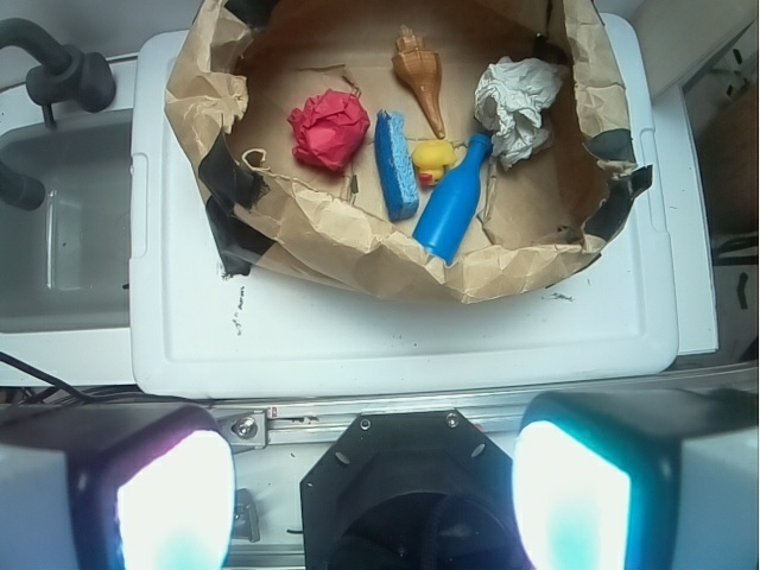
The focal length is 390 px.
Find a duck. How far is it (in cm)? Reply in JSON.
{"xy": [431, 157], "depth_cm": 27.5}
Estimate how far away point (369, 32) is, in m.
0.29
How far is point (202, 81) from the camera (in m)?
0.20
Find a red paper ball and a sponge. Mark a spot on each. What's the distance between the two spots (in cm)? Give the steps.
Red paper ball: pixel (330, 128), depth ≈ 25.3 cm
Sponge: pixel (398, 164), depth ≈ 26.9 cm
Difference across the image ≈ 4.9 cm
Depth difference = 26.9 - 25.3 = 1.6 cm
Total distance = sqrt(difference across the image^2 + depth difference^2) = sqrt(4.9^2 + 1.6^2) = 5.2 cm
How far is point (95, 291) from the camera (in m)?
0.30
